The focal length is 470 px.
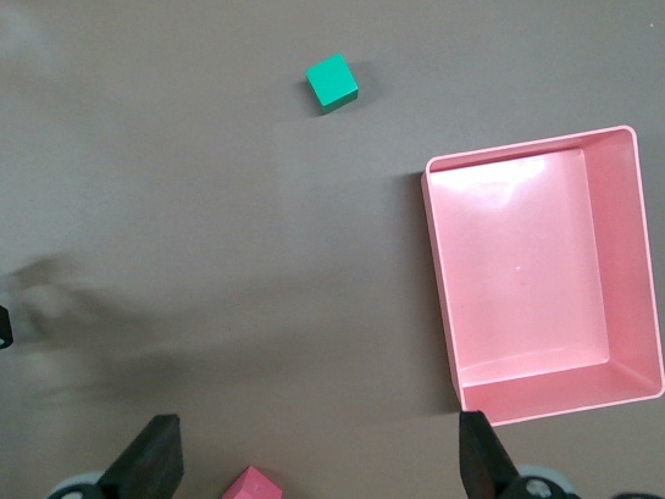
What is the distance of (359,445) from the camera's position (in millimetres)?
658

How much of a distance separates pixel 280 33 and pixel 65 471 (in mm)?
673

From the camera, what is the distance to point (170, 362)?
0.657 metres

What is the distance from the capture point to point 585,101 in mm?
601

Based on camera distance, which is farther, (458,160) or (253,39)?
(253,39)

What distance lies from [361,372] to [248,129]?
360 mm

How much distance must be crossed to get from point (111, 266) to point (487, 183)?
515 millimetres

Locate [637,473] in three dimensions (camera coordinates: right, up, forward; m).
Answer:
(0.432, -0.318, 0.646)

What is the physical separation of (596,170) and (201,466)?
2.191 ft

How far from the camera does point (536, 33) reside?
59.5 centimetres

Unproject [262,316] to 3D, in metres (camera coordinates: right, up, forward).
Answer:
(-0.094, -0.091, 0.646)

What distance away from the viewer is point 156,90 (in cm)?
62.2

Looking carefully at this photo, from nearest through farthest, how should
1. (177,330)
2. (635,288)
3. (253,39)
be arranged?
(635,288), (253,39), (177,330)

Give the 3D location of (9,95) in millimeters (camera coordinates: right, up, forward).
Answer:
(-424, 202, 630)

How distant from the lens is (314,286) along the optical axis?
0.639 m

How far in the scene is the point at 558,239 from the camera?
618 millimetres

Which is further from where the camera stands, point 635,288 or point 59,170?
point 59,170

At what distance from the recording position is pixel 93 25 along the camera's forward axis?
2.025ft

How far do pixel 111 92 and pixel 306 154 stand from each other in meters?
0.268

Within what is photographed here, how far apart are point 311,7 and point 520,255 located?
424 mm

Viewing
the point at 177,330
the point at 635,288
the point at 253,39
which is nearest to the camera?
the point at 635,288

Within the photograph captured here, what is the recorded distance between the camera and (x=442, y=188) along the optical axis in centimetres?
61.7

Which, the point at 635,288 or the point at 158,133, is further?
the point at 158,133
